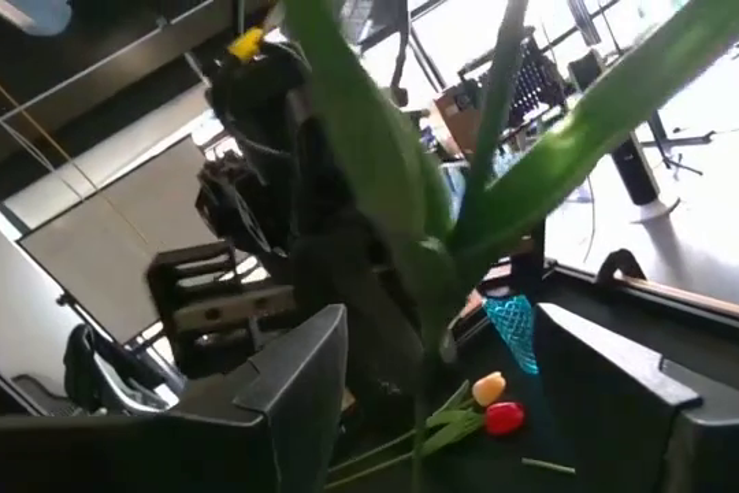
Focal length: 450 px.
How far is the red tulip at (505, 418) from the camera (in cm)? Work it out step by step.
True size ~ 4.3 cm
Endpoints: (486, 418), (523, 418)
Apparent size = 523 - 486 = 37 px
Distance = focal length * true size / apparent size = 450 * 4.3 / 37 = 52.3 cm
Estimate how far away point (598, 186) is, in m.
3.11
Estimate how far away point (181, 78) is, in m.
3.11
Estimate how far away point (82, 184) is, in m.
3.00
